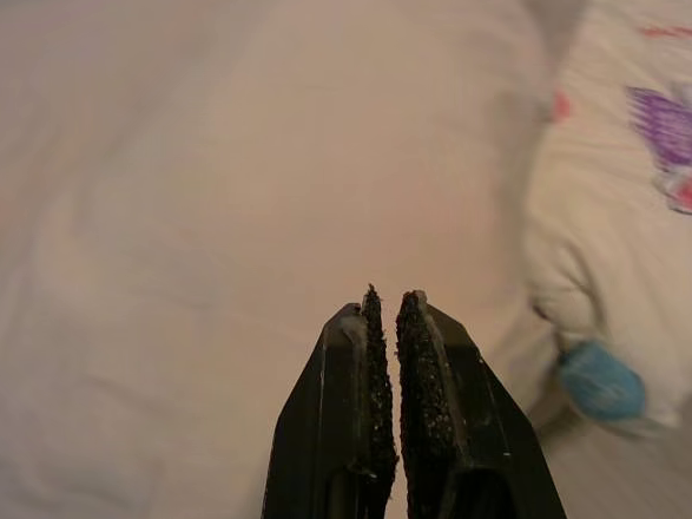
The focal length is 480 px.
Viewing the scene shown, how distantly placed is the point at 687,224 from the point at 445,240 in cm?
29.8

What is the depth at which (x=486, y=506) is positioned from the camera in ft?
0.222

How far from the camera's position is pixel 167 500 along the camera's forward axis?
23.3cm

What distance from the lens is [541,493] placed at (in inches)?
2.50

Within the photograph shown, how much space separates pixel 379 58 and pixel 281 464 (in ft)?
1.088

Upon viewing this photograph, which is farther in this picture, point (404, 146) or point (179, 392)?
point (404, 146)

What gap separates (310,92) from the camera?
323mm

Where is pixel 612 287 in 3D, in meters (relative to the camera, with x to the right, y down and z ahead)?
(0.228, 0.024, 0.406)

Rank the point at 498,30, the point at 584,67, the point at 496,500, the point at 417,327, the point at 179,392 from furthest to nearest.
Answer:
the point at 584,67 > the point at 498,30 > the point at 179,392 > the point at 417,327 > the point at 496,500

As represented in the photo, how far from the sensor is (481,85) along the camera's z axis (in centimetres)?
35.0

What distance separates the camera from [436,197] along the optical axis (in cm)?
29.3

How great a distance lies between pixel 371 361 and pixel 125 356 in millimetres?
206

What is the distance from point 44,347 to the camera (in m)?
0.261

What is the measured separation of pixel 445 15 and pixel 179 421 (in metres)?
0.356

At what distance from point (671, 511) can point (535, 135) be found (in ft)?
2.553

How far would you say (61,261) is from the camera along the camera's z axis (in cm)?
28.0

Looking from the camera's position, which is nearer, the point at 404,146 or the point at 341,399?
the point at 341,399

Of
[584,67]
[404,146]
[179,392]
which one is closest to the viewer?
[179,392]

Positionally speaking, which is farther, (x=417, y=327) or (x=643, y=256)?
(x=643, y=256)

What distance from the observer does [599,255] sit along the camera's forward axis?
1.358 ft

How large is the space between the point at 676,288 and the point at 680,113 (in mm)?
222

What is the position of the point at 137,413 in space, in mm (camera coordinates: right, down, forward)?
(-106, 78, 239)

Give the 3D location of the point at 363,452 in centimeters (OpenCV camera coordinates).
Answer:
(0.3, 2.8, 6.8)
